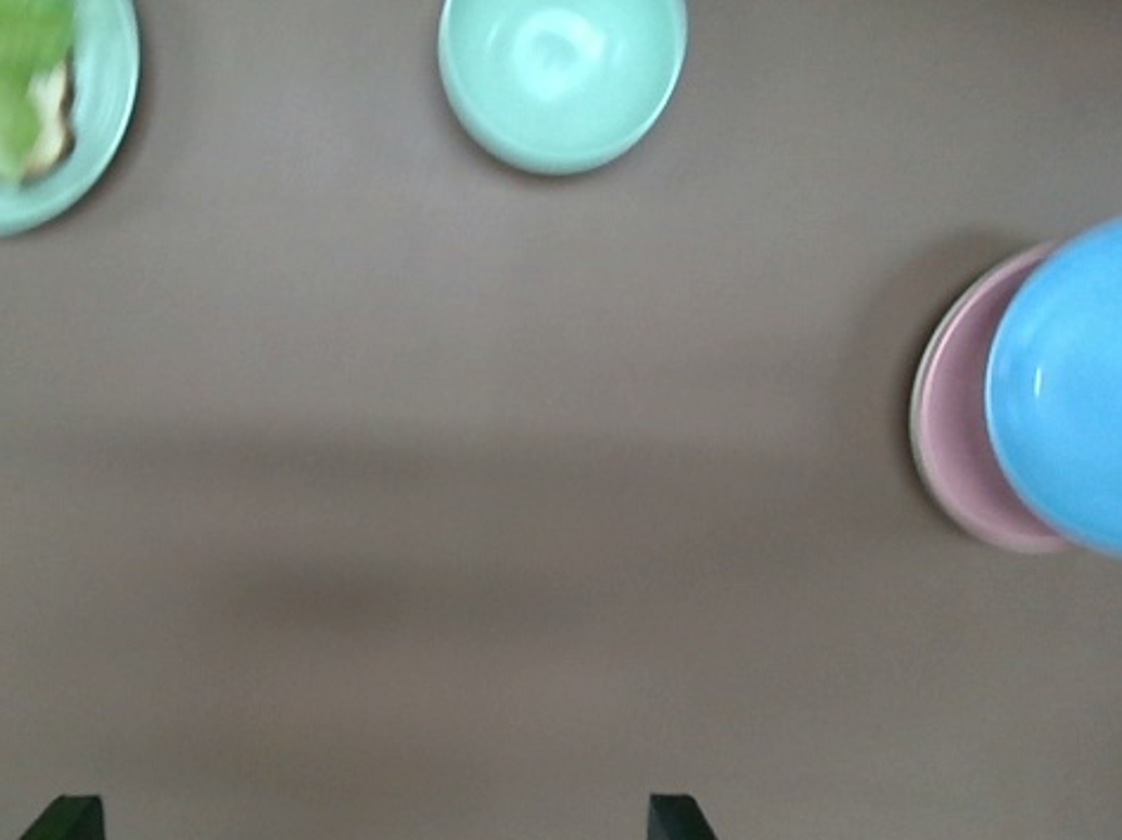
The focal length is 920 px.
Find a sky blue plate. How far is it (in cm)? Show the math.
Location: (1089, 345)
Edges: (1087, 233), (1087, 544)
Apparent size = 544 − 233 = 311 px
Physical size ≈ 18.0 cm
Distance = focal length × physical size / apparent size = 920 × 18.0 / 311 = 53.2 cm
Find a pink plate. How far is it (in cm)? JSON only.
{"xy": [969, 487], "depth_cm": 58.7}
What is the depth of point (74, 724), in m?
0.631
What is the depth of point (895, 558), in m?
0.626
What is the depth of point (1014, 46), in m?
0.559
